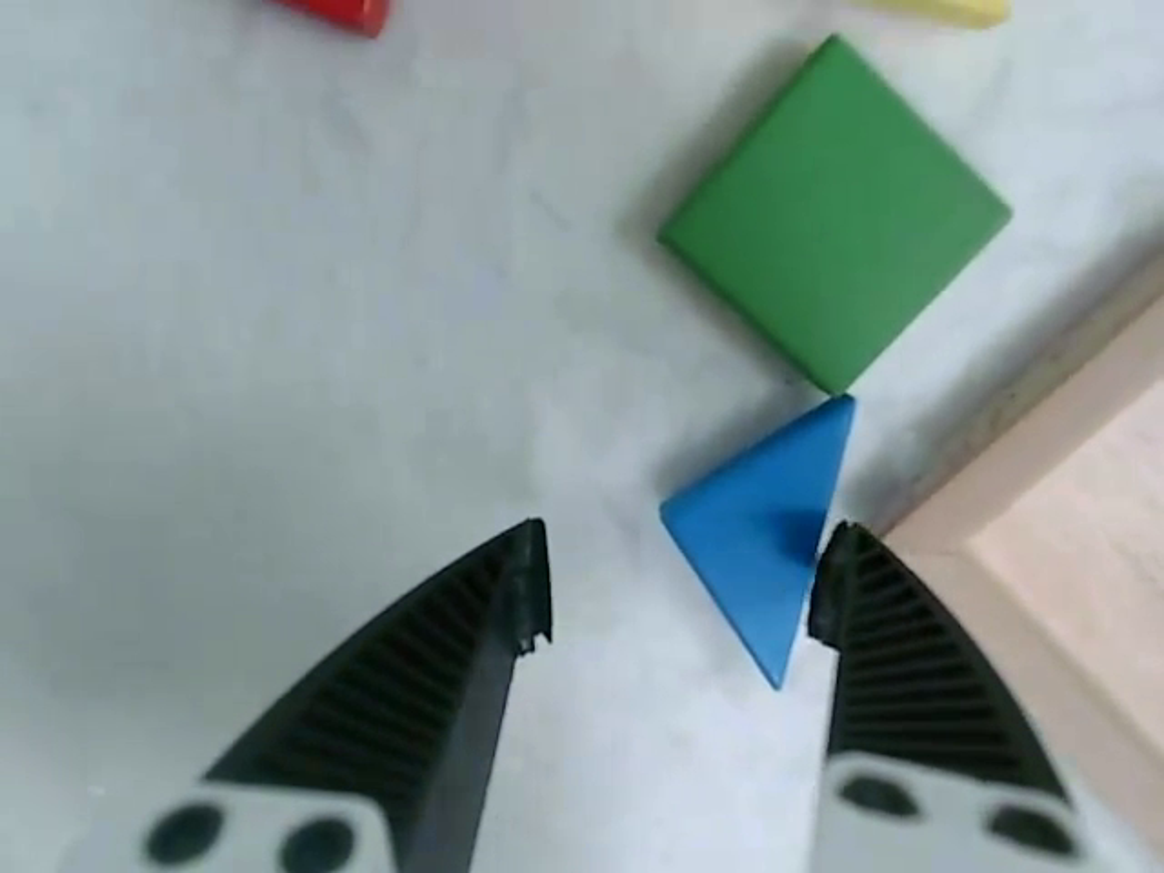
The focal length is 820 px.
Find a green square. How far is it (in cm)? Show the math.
Pixel: (835, 213)
Opposite edges: (742, 312), (923, 124)
Size in pixels = √((923 - 742)² + (312 - 124)²) = 261 px
Actual size ≈ 3.6 cm
Depth = focal length · actual size / size in pixels = 820 · 3.6 / 261 = 11.3 cm
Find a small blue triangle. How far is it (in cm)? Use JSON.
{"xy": [764, 537], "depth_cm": 13.0}
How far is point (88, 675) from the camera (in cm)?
14.0
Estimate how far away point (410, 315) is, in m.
0.127
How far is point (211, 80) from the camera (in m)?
0.118
